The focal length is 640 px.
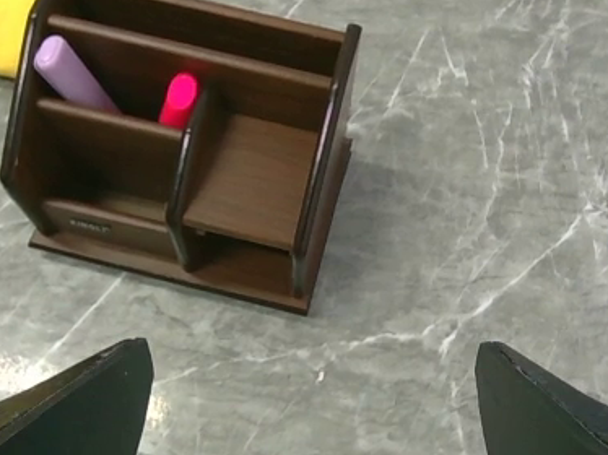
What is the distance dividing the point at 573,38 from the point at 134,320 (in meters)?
0.444

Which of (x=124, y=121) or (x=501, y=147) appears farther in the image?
(x=501, y=147)

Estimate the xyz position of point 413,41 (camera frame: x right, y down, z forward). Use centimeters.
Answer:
(9.5, -16.0, 55.9)

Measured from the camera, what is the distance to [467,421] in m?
0.415

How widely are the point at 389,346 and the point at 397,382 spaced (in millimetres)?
25

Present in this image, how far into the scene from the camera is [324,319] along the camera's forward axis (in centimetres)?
44.4

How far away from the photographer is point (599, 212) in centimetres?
49.0

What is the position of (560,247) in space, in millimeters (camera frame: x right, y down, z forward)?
(194, 15, 475)

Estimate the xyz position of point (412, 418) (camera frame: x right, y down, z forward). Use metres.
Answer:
(0.072, 0.127, 0.415)

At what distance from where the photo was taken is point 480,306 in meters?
0.452

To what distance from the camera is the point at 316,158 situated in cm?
36.5

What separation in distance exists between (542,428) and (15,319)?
41.4 cm

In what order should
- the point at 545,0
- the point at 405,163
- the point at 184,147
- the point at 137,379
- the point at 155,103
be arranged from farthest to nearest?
the point at 545,0 → the point at 405,163 → the point at 155,103 → the point at 184,147 → the point at 137,379

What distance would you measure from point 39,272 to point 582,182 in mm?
415

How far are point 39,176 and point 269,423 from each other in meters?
0.213

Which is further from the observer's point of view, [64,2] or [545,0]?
[545,0]

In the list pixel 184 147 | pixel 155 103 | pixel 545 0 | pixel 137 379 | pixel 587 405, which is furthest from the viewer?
pixel 545 0

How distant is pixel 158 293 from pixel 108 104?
13.0cm

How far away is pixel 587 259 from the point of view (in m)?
0.471

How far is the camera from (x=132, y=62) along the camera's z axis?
1.287 ft

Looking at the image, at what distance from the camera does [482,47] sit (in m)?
0.558

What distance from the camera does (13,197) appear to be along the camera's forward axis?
394mm

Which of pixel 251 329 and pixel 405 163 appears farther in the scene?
pixel 405 163
